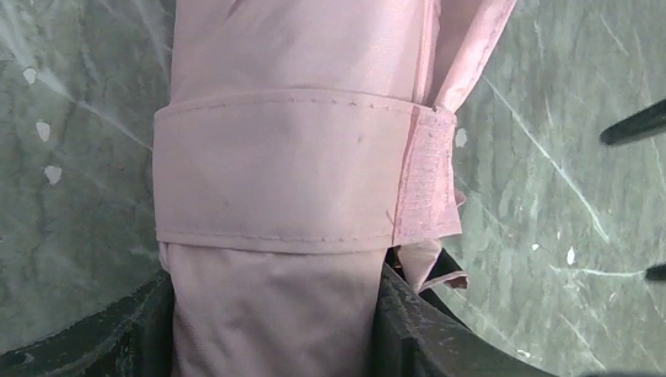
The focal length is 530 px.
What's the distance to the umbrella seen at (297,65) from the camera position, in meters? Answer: Around 0.098 meters.
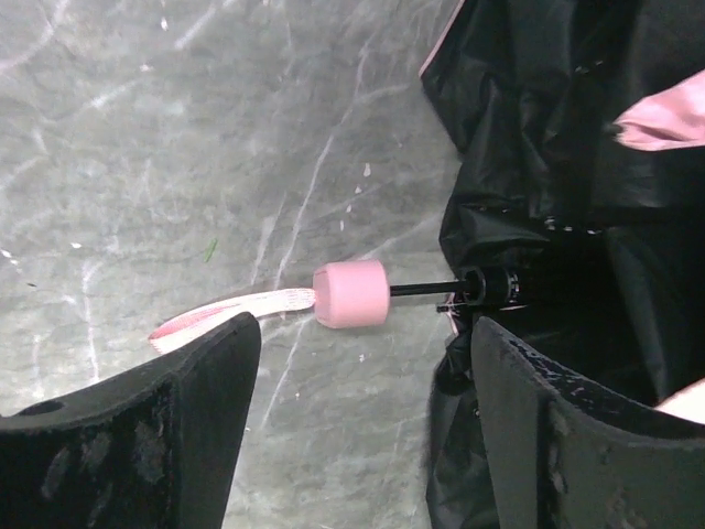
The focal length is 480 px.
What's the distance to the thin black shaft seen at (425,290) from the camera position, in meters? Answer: Around 0.254 meters.
